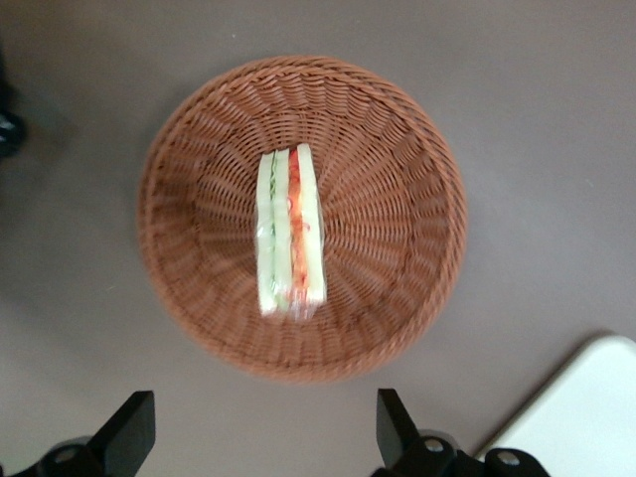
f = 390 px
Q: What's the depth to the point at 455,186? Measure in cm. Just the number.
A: 32.2
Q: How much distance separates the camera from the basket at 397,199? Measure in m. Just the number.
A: 0.370
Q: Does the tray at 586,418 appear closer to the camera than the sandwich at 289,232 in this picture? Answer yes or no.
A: no
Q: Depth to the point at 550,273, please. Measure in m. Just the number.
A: 0.396
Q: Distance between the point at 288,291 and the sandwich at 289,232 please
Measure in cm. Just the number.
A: 4.7
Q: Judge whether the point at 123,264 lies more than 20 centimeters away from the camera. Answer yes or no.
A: yes
